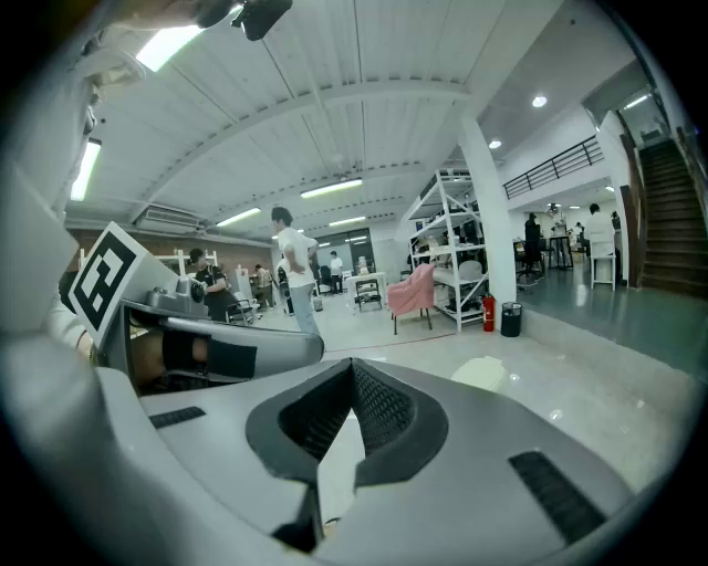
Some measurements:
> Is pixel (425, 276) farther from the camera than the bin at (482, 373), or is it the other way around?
pixel (425, 276)
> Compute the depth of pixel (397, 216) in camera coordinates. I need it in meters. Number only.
4.812
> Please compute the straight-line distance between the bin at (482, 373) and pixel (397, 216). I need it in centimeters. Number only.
487.5
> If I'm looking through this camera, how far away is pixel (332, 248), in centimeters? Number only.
498.7
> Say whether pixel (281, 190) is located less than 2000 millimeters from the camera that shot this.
No.
